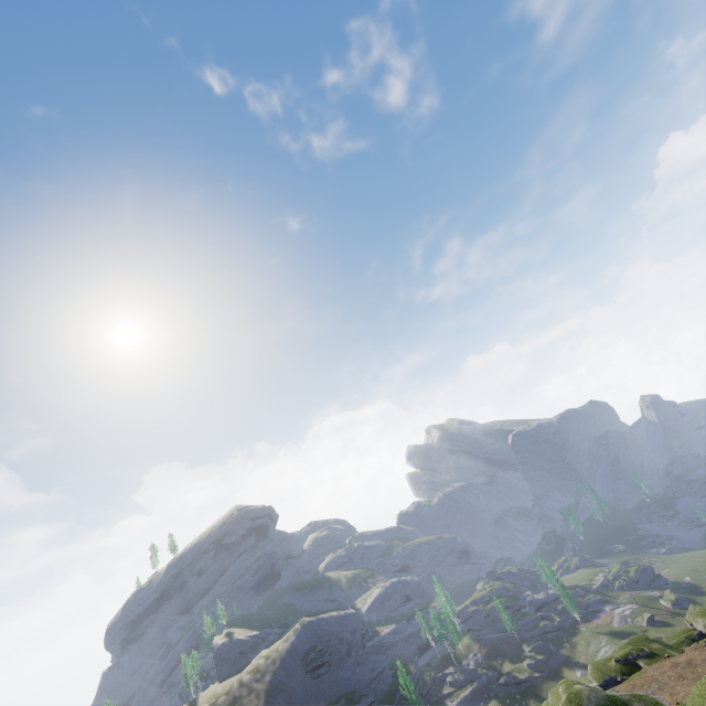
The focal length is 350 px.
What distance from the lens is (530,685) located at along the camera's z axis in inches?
3056

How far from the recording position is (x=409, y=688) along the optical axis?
257ft

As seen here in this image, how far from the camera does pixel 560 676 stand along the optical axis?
76688 mm

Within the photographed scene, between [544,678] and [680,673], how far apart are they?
56.8m

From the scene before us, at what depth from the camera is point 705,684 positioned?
23188mm

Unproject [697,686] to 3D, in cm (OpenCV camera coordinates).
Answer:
(2295, 2221, 2350)

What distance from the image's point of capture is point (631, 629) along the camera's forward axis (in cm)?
7919

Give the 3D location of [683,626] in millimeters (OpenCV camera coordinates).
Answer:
(70078, 57911, 74875)

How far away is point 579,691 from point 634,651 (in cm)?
2312

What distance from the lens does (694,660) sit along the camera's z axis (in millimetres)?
38281

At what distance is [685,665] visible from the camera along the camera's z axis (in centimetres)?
3778

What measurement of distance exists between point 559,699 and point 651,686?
413 inches

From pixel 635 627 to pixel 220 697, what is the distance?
9463cm

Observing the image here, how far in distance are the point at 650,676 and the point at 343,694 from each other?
6820cm

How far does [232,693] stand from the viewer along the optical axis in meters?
79.5

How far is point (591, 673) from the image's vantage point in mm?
42625

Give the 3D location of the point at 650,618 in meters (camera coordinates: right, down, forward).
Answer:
(66.27, 59.14, 78.69)
